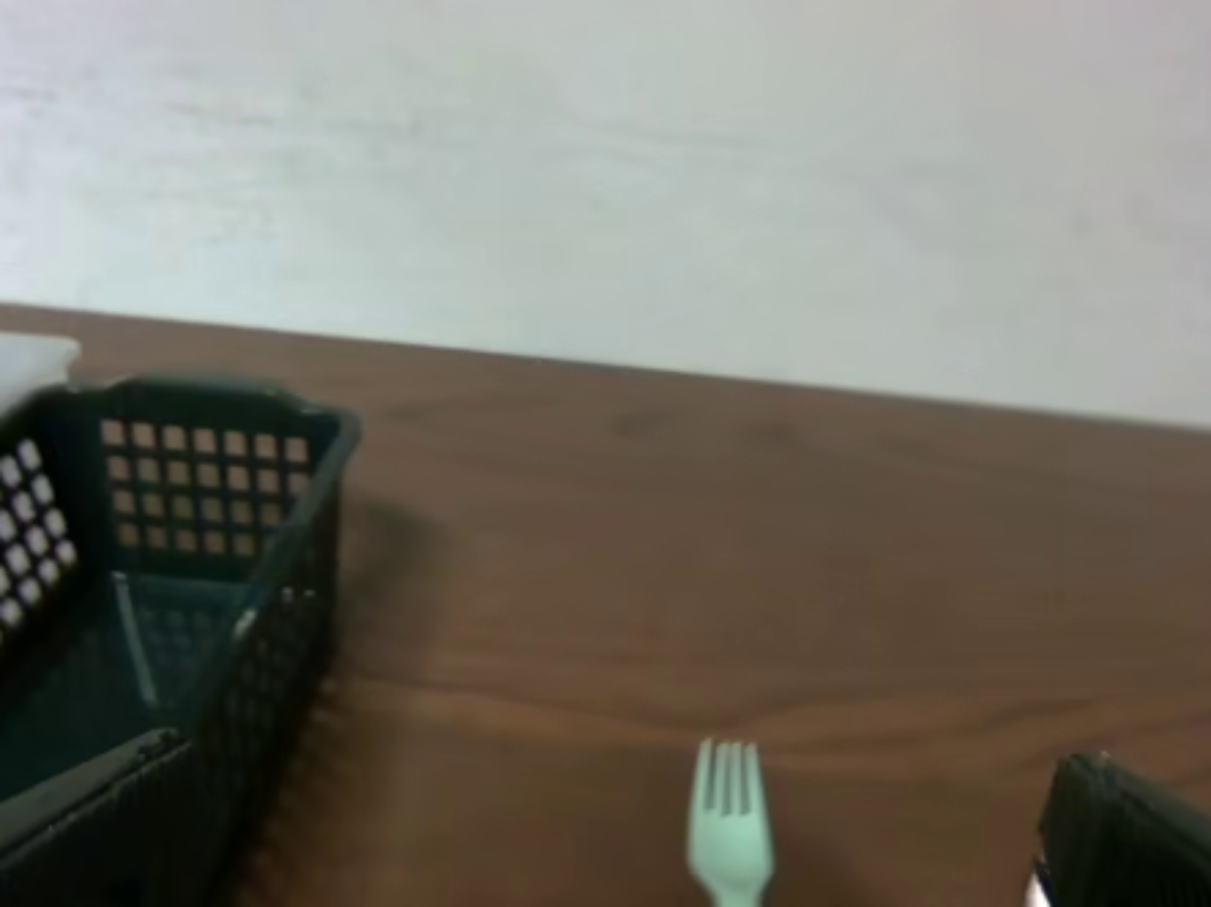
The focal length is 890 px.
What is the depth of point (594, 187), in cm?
55.1
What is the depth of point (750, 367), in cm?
61.0
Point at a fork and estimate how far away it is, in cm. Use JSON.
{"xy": [728, 815], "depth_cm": 29.6}
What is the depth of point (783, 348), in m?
0.602
